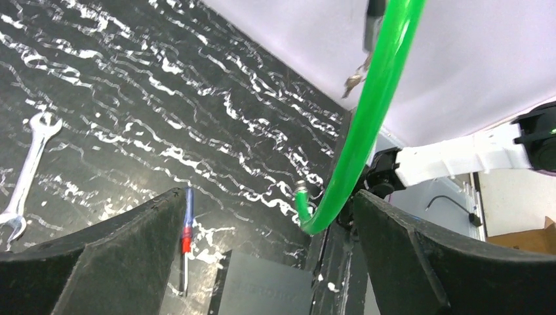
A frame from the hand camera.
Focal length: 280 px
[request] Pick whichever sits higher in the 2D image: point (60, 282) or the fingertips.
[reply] In the 2D image, the fingertips appear higher than point (60, 282).
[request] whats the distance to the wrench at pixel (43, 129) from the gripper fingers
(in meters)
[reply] The Euclidean distance from the gripper fingertips to the wrench at pixel (43, 129) is 0.420 m.
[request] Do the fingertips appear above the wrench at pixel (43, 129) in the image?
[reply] No.
